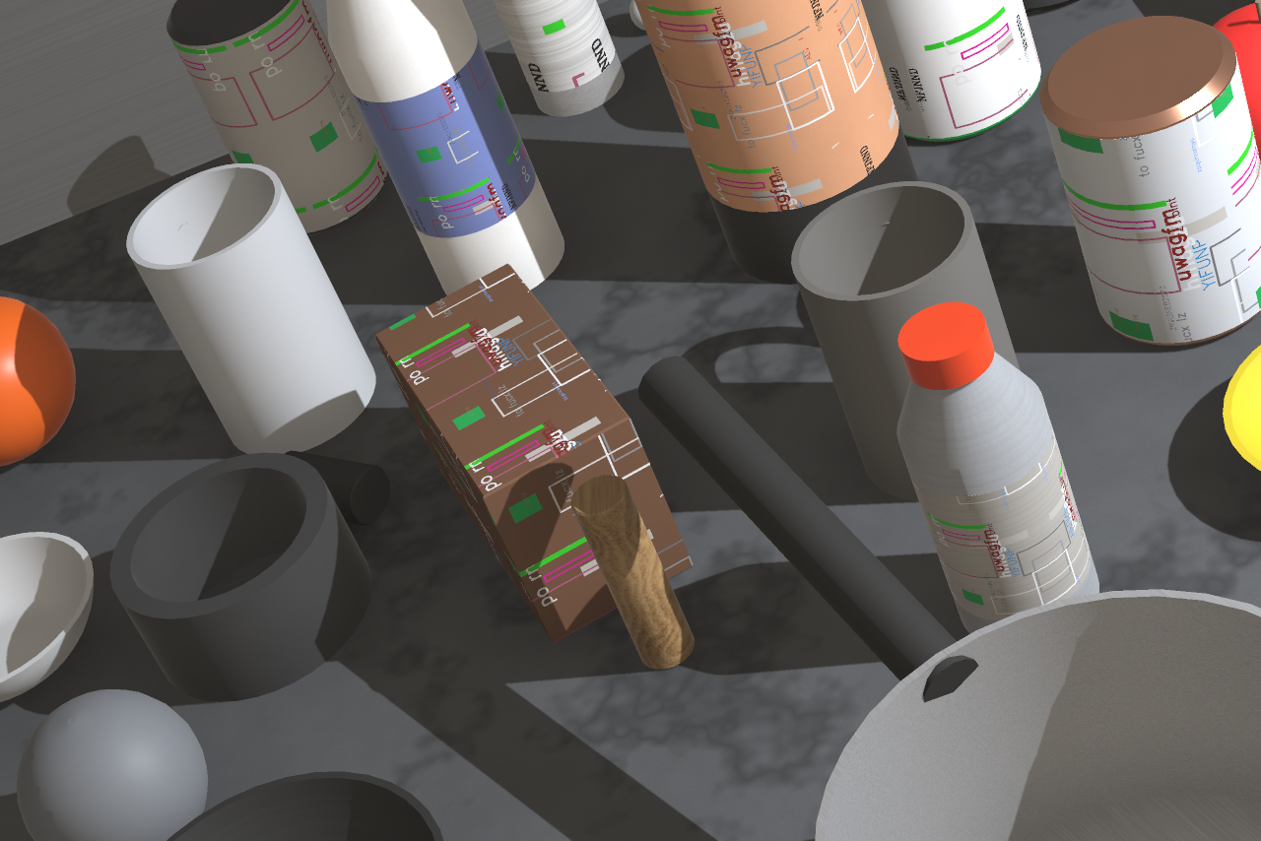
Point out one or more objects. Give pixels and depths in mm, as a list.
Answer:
- ball (111, 771): 1014 mm
- bottle (987, 472): 945 mm

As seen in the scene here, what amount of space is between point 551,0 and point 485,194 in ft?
0.455

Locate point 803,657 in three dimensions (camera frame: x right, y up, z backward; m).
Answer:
(0.064, -0.087, -1.031)

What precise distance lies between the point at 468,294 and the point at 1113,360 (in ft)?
0.849

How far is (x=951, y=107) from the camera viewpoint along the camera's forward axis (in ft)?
4.031

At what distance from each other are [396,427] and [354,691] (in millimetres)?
159

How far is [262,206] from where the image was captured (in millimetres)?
1222

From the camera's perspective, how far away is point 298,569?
1.093 meters

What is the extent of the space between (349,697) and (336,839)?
3.65 inches

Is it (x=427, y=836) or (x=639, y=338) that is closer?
(x=427, y=836)

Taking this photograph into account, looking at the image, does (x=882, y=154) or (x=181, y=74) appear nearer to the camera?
(x=882, y=154)

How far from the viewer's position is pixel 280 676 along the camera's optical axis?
1109mm

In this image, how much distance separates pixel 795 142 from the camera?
1154mm

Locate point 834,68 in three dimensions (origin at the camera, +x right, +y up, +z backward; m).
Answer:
(0.083, 0.144, -1.144)

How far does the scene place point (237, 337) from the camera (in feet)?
3.894

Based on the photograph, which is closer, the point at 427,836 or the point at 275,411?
the point at 427,836

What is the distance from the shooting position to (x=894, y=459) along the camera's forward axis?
41.88 inches

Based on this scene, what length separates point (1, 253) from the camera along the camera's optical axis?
4.728 ft
